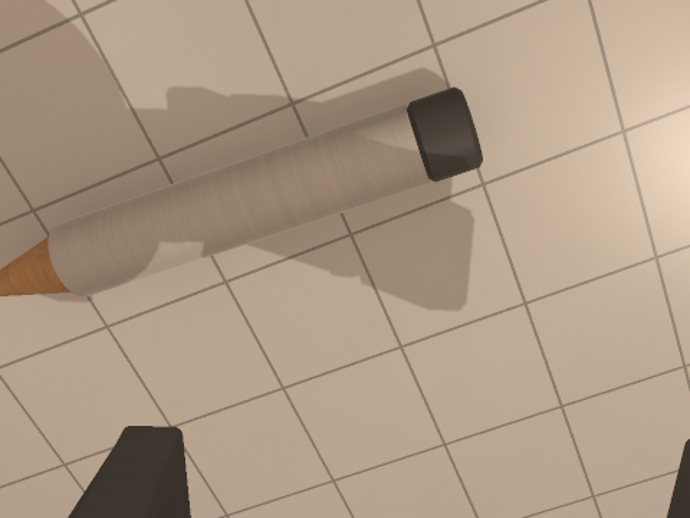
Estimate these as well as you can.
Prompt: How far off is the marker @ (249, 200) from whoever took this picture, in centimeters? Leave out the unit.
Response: 12.5

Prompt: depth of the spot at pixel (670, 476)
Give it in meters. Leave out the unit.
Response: 0.165

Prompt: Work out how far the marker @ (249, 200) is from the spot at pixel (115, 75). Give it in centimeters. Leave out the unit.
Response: 3.7

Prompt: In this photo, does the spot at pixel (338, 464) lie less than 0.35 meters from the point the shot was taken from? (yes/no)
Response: Yes

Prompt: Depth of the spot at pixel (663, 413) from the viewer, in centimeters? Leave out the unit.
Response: 15.8

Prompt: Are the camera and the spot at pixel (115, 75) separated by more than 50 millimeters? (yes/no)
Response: Yes

